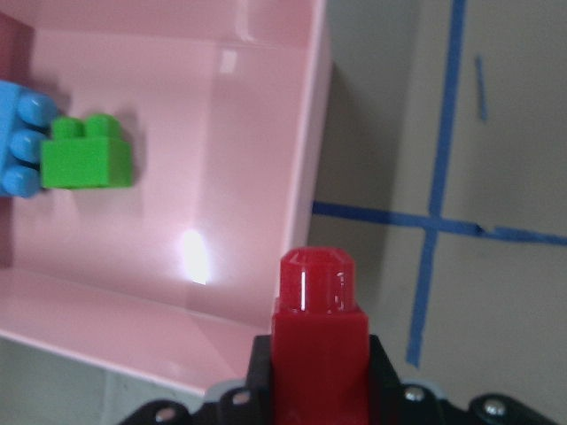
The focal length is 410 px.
<question>How much is the width of the green block located at (88, 160) in centimeters?</question>
<answer>~7.1 cm</answer>
<question>Which of these is closer to the viewer: the green block located at (88, 160) or the red block located at (316, 340)?</question>
<answer>The red block</answer>
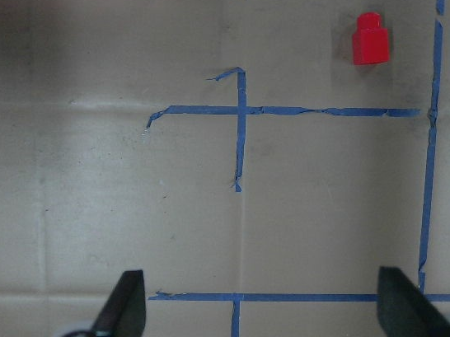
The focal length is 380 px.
<question>How much is the width of the red block in centimeters?</question>
<answer>~4.0 cm</answer>
